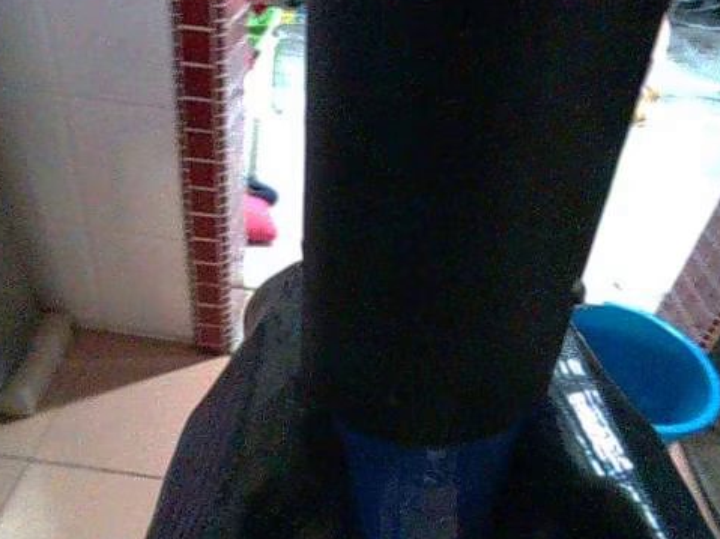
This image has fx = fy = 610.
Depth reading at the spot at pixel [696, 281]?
118.2 centimeters
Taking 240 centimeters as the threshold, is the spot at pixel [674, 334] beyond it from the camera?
no
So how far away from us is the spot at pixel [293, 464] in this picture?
5.7 centimeters
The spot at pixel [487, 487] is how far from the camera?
6.5 centimeters
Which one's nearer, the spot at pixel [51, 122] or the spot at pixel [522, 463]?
the spot at pixel [522, 463]
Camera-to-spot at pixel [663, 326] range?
103.5 centimeters
